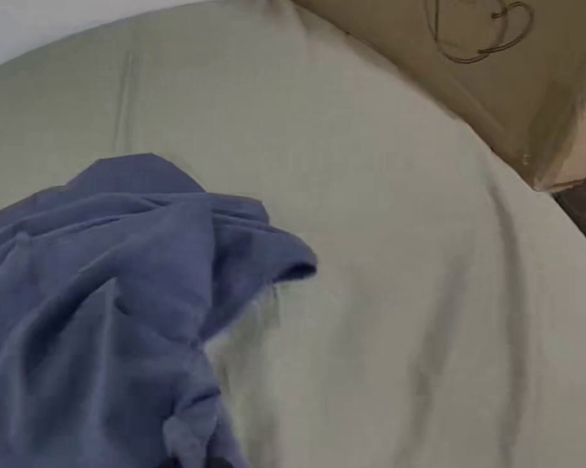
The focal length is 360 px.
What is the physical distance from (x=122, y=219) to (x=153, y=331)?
0.081 m

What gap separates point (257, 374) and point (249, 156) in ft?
0.533

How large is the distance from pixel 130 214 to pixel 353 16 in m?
0.435

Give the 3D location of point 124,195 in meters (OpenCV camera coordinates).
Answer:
(-0.105, -0.028, 0.214)

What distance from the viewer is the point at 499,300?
0.213 metres

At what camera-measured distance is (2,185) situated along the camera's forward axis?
239 millimetres

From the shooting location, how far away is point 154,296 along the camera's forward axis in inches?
6.55

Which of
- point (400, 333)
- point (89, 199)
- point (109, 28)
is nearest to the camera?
point (400, 333)

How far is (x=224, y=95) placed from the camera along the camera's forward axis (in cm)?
32.6

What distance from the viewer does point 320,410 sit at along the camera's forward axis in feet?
0.516

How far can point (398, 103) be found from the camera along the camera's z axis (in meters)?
0.349

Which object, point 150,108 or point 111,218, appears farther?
point 150,108

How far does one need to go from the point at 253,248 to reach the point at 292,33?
14.92 inches

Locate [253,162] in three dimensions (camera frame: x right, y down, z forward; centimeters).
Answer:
(-2.7, -5.3, 26.4)

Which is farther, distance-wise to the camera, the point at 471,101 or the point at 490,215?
the point at 471,101

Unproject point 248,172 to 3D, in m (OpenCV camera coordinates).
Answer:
(-0.030, -0.044, 0.256)

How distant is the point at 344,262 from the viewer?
0.214 m

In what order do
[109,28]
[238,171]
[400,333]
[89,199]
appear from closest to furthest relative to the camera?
1. [400,333]
2. [89,199]
3. [238,171]
4. [109,28]

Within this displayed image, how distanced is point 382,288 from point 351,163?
107 millimetres

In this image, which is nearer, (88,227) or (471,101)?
(88,227)

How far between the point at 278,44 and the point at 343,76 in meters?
0.104

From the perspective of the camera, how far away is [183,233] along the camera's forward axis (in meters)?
0.193

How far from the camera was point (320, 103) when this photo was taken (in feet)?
1.078
